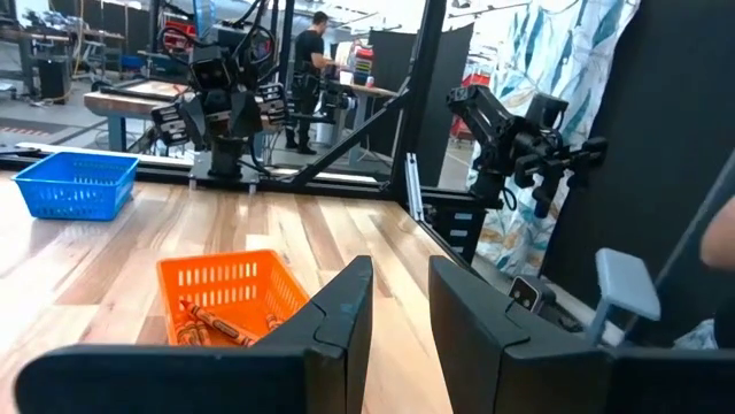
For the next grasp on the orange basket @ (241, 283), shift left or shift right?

Left.

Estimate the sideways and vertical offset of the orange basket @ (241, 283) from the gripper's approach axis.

5.7 inches to the left / 5.8 inches down.

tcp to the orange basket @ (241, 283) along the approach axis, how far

9.4 inches.

